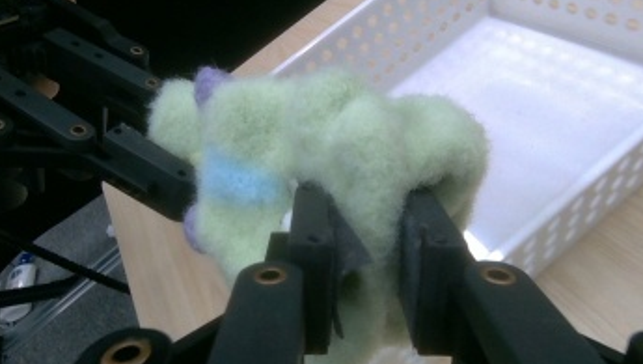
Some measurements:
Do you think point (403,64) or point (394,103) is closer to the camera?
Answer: point (394,103)
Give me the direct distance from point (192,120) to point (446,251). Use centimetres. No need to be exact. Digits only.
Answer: 10
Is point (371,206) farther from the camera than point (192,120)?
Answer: No.
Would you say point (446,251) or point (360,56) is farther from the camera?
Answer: point (360,56)
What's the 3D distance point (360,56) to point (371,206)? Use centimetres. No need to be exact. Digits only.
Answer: 26
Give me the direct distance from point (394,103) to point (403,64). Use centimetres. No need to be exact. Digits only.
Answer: 27
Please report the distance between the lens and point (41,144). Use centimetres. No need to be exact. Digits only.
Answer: 14
